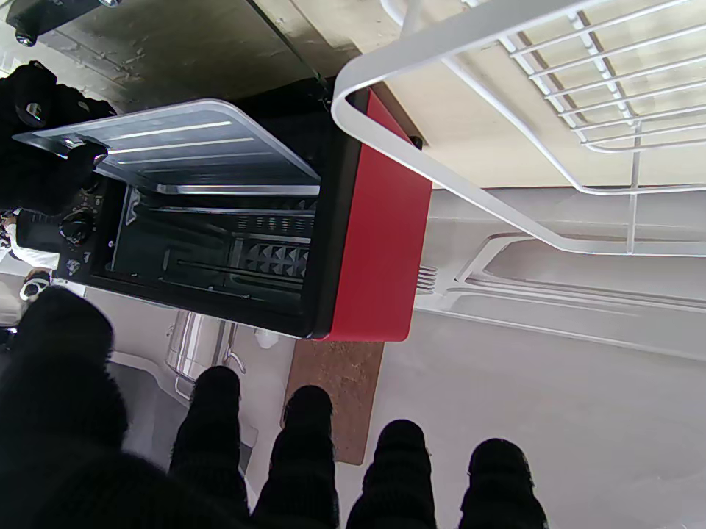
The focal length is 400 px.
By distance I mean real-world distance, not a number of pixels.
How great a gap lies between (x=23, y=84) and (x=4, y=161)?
0.201ft

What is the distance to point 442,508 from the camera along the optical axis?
0.499 metres

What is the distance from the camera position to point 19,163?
28.6cm

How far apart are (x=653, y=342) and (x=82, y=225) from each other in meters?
0.583

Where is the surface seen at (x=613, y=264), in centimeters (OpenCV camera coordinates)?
(27.6, 0.0, 45.9)

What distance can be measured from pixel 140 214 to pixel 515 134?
35.7cm

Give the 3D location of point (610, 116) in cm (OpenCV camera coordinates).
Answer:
(17.9, -10.4, 30.4)

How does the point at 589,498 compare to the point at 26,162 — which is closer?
the point at 26,162

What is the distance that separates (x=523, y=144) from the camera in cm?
37.7

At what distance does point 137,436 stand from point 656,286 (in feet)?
3.088

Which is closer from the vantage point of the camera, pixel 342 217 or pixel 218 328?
pixel 342 217

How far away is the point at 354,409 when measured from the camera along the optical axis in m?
0.561

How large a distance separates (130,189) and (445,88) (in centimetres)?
30.6

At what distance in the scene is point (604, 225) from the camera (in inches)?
17.86

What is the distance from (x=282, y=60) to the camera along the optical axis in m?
0.301

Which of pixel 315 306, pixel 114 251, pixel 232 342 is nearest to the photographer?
pixel 315 306

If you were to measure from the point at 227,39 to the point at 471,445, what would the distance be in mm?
494

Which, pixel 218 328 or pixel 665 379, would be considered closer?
pixel 665 379

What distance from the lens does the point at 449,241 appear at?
530 millimetres

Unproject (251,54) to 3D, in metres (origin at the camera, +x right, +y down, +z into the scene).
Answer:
(-0.077, -0.158, 0.299)

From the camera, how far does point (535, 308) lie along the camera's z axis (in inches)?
19.04

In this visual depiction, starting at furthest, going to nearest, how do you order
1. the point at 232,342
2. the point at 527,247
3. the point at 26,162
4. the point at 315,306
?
the point at 232,342, the point at 527,247, the point at 26,162, the point at 315,306

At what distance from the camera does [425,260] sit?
54.5 centimetres
